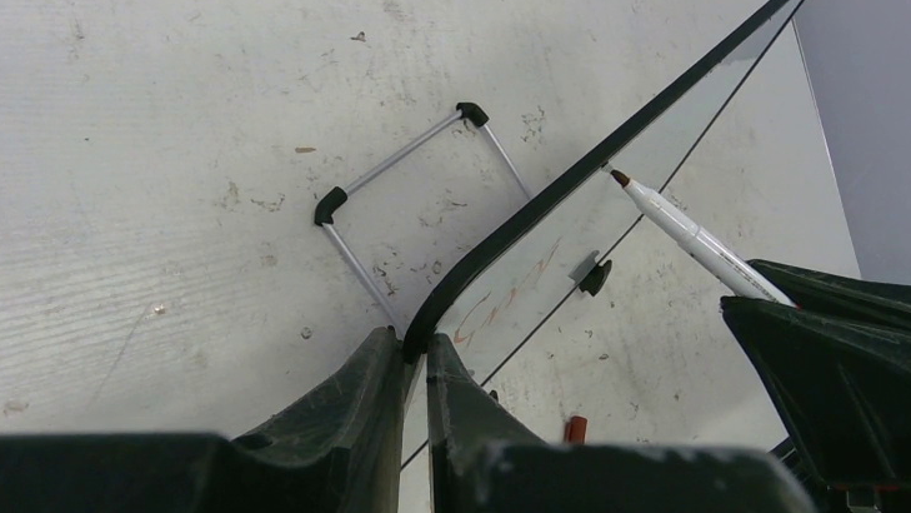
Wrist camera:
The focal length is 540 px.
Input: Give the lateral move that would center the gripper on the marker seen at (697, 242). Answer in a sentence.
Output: The side offset from the fingertips to the marker seen at (697, 242) works out to 9.6 centimeters to the right.
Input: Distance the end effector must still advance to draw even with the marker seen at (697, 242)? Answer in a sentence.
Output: The forward offset of the marker seen at (697, 242) from the gripper's fingertips along the approach axis is 4.7 centimeters.
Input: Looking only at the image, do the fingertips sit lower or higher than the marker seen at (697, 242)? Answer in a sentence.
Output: In the image, the fingertips appear lower than the marker seen at (697, 242).
